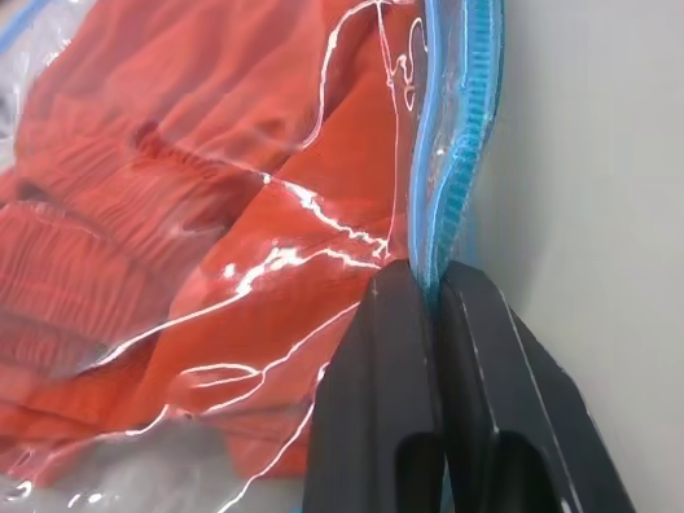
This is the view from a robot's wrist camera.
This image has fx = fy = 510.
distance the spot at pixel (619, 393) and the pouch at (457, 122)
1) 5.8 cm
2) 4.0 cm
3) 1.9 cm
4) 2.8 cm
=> 1
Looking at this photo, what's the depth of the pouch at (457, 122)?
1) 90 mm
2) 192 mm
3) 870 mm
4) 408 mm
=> 1
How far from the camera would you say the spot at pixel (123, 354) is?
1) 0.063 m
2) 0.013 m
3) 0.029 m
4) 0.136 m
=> 4
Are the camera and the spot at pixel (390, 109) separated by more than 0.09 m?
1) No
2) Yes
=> 2
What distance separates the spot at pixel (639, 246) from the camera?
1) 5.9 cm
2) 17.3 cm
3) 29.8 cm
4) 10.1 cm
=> 4
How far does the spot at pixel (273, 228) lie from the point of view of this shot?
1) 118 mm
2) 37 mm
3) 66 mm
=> 1
